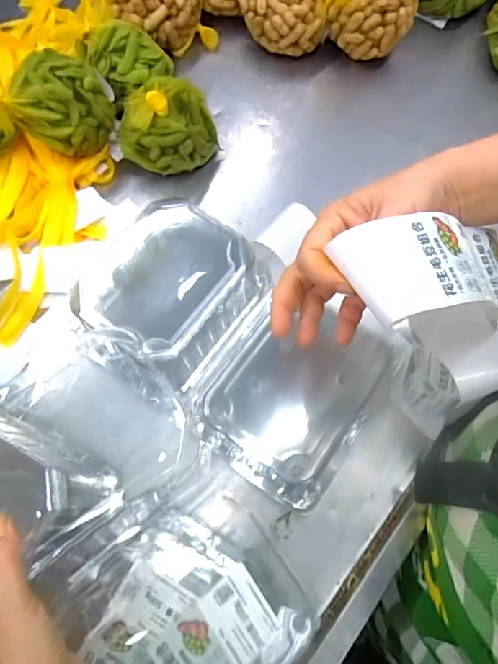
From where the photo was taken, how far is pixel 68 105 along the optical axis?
48.0 centimetres

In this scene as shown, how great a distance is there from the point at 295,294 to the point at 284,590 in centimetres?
29.4

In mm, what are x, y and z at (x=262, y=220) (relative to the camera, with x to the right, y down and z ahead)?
(17, -134, 559)

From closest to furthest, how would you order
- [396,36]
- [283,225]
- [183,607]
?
[183,607] → [283,225] → [396,36]

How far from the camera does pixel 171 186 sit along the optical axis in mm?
556

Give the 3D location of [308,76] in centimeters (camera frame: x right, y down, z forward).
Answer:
(7.8, -33.6, 61.0)

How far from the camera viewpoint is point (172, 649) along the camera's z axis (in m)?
0.313

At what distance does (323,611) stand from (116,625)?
18.1 cm

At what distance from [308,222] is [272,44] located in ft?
0.908

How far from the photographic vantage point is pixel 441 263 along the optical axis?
10.70 inches

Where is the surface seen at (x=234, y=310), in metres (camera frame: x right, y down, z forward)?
(-0.014, -0.021, 0.464)

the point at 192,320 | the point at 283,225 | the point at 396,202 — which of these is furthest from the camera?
the point at 283,225

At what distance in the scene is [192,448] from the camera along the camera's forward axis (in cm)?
45.3

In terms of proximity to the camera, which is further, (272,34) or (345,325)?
(272,34)

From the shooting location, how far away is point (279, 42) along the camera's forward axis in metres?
0.588

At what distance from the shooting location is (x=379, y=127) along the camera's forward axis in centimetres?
60.8

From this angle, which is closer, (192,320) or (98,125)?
(192,320)

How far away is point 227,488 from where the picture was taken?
452 millimetres

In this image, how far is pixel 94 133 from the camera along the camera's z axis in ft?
1.666

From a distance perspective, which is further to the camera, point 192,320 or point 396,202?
point 192,320

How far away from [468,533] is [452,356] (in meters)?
0.128

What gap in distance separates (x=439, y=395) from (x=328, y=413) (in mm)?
102

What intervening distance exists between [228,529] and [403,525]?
0.162 meters
